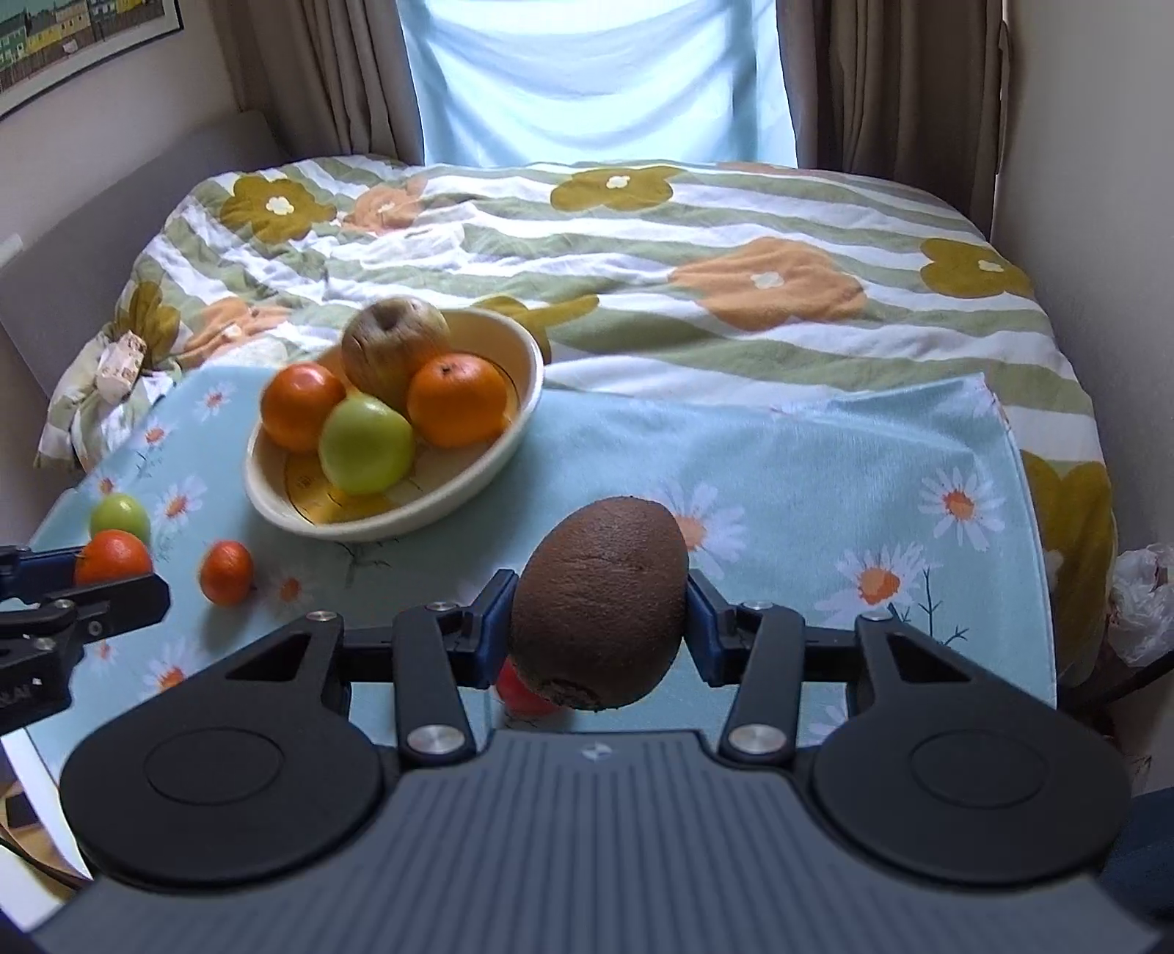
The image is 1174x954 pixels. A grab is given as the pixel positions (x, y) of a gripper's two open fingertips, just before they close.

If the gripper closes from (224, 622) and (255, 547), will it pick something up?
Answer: Yes

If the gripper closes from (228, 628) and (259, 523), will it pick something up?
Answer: No

